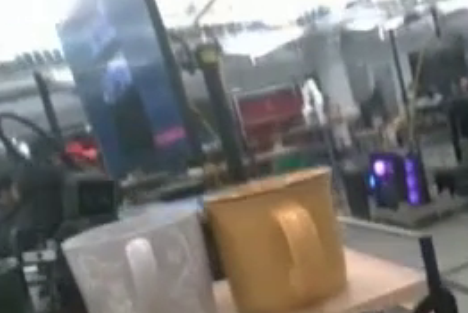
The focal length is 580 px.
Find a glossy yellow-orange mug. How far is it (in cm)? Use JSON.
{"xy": [272, 215], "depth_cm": 42.1}
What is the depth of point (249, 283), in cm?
44.5
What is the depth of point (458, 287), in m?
3.357
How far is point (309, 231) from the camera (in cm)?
40.3
